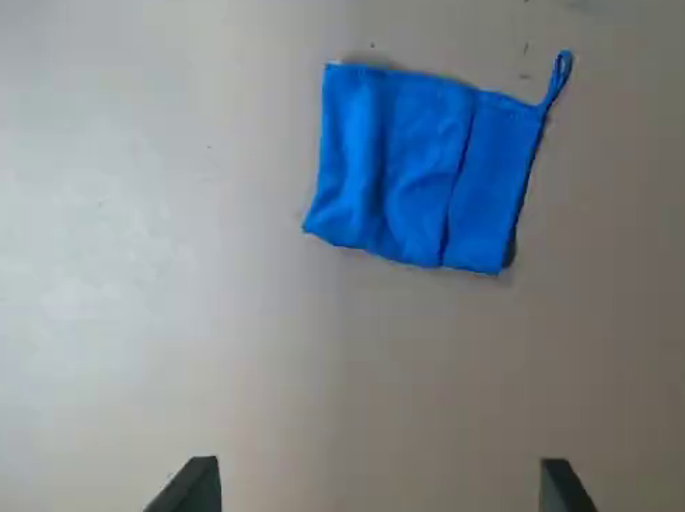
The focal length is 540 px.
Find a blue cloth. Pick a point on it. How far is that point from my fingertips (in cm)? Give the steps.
Where the fingertips would meet: pixel (383, 463), depth: about 15.6 cm
Blue cloth: pixel (426, 160), depth: about 43.7 cm
Forward = object depth - fingertip depth = 43.7 - 15.6 = 28.1 cm
Right of the fingertips: about 1.9 cm
Down from the fingertips: about -14.6 cm
Distance = sqrt(forward^2 + right^2 + down^2) = sqrt(28.1^2 + 1.9^2 + (-14.6)^2) = 31.7 cm
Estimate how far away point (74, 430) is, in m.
0.51
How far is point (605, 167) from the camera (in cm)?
44.5
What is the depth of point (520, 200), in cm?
45.0
